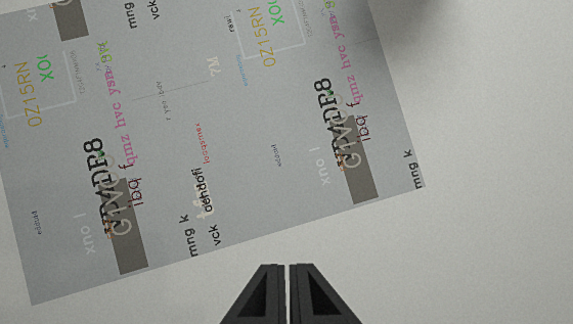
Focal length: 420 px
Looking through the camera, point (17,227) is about 0.30 m away.
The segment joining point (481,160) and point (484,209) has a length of 0.04 m.
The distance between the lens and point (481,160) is 0.33 m.
